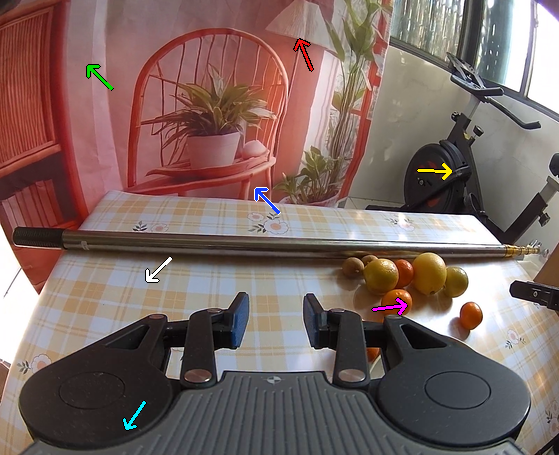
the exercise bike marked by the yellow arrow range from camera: 1032 mm
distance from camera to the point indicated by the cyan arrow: 37 mm
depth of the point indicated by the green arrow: 288 mm
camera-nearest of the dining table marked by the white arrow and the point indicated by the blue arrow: The dining table marked by the white arrow
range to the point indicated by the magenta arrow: 275 mm
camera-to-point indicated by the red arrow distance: 525 mm
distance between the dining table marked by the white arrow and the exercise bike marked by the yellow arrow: 1310 mm
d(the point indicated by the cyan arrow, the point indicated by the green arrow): 507 mm
